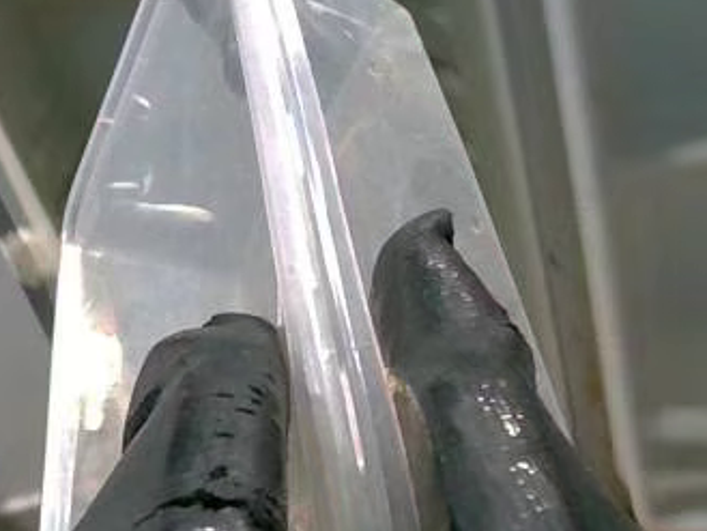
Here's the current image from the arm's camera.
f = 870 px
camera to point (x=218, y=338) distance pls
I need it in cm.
8.0 cm.
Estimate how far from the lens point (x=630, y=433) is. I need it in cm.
67.0 cm.
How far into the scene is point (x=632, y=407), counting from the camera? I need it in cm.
65.7 cm.
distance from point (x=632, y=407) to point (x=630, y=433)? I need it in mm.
25 mm.
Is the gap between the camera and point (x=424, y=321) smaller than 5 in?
Yep.
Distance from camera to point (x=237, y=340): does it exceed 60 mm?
Yep.
